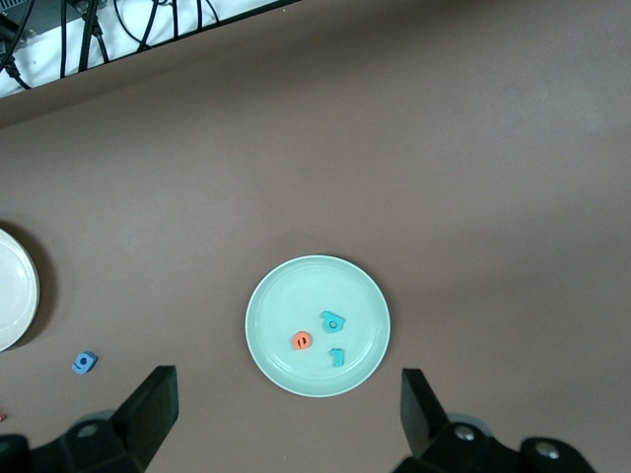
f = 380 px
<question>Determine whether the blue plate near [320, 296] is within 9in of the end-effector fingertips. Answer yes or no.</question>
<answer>No.</answer>
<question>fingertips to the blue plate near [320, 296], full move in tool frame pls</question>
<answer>0.7in right / 2.6in down / 14.6in forward.</answer>
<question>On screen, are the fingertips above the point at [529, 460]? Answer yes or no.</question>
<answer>Yes.</answer>
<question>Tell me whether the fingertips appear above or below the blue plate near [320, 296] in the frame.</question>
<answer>Below.</answer>
